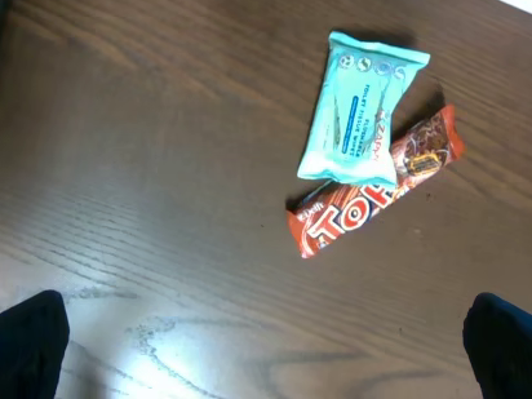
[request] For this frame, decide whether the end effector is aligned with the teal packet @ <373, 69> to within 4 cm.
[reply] no
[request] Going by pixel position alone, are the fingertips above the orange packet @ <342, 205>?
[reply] No.
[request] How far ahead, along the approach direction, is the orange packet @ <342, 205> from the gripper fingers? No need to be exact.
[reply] The orange packet @ <342, 205> is 24 cm ahead.
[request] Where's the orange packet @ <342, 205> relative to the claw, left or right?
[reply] Looks like right.
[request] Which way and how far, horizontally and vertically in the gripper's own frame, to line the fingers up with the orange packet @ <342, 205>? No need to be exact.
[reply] Go 7 cm to the right and 12 cm down.
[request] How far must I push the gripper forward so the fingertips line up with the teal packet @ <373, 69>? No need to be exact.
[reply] The teal packet @ <373, 69> is 28 cm ahead.
